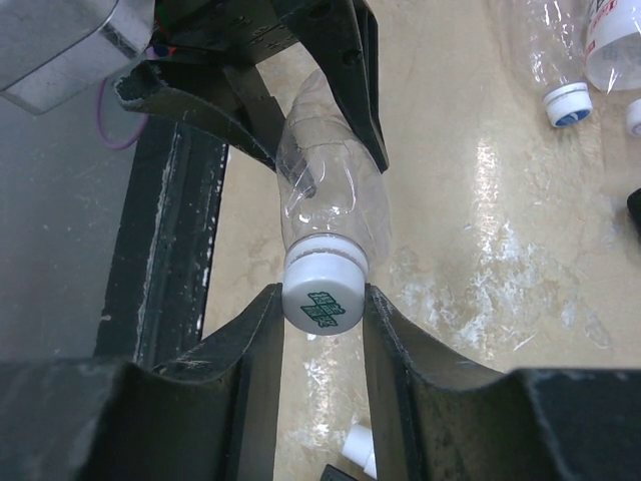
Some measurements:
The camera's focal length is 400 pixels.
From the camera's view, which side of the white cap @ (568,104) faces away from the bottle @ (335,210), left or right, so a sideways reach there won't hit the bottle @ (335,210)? right
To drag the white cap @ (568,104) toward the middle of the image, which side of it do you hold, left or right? left
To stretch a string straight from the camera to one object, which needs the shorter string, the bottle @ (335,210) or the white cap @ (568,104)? the bottle
